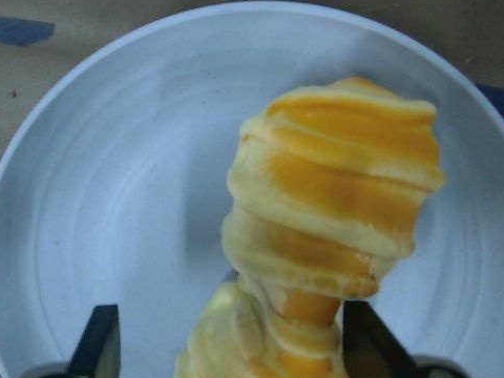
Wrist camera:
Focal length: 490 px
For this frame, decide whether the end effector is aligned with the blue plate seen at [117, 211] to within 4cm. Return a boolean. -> False
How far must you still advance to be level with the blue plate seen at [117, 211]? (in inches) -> 1.5in.
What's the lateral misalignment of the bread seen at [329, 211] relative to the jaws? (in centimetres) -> Right 2.8cm.
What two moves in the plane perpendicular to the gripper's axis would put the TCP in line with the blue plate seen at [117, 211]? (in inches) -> Left 1.7in, up 1.1in.
